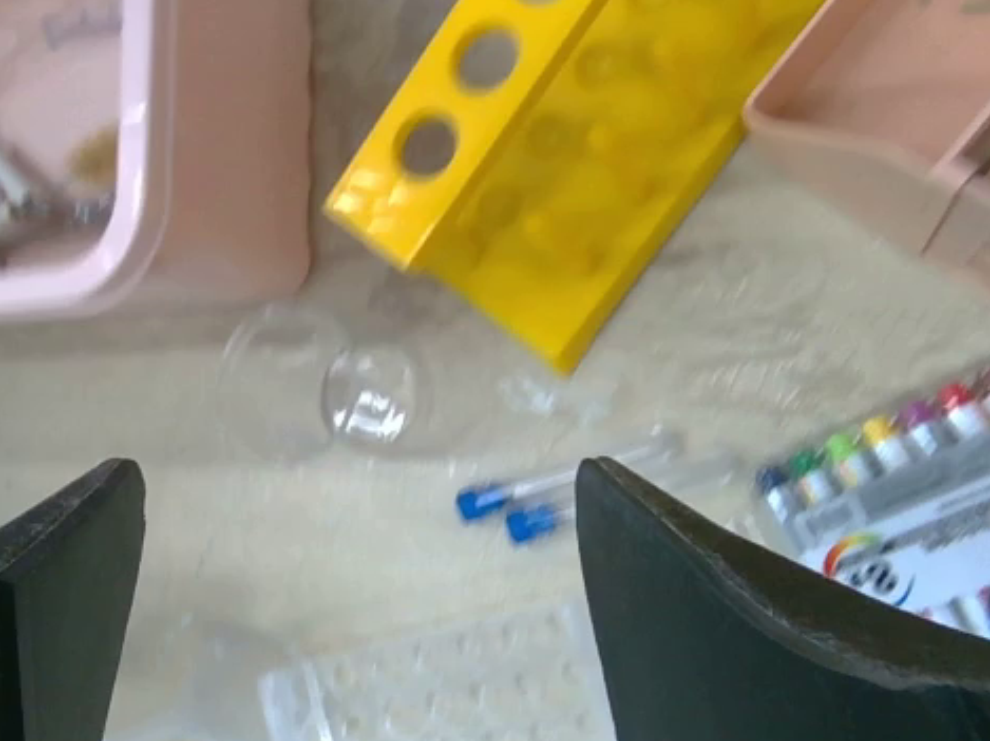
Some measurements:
From the end effector fingertips to the marker pack it is 23 centimeters.
